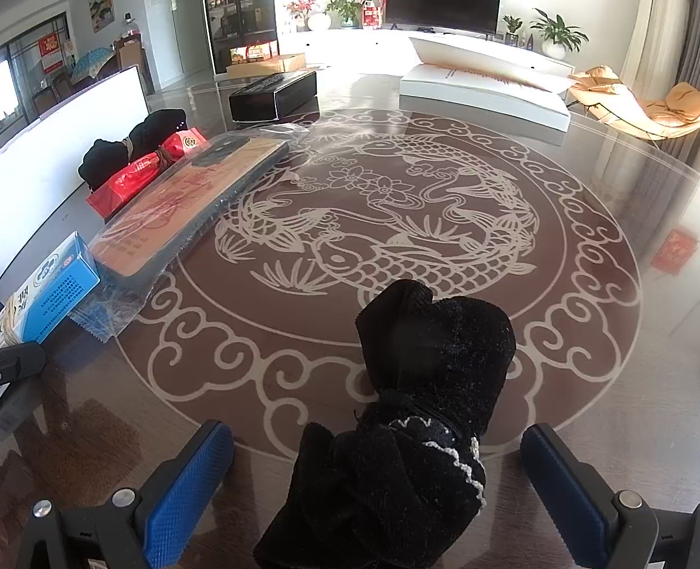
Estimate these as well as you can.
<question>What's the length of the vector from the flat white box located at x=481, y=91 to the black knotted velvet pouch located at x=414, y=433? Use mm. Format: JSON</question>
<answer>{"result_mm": 391}</answer>
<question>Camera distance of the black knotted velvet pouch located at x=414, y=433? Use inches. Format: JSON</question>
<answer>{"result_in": 3.1}</answer>
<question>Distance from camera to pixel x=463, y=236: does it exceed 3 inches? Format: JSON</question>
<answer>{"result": true}</answer>
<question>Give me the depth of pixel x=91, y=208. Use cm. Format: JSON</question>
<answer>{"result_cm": 21.5}</answer>
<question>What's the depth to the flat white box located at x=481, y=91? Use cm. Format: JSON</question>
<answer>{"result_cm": 33.2}</answer>
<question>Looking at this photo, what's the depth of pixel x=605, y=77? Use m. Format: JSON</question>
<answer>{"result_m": 1.368}</answer>
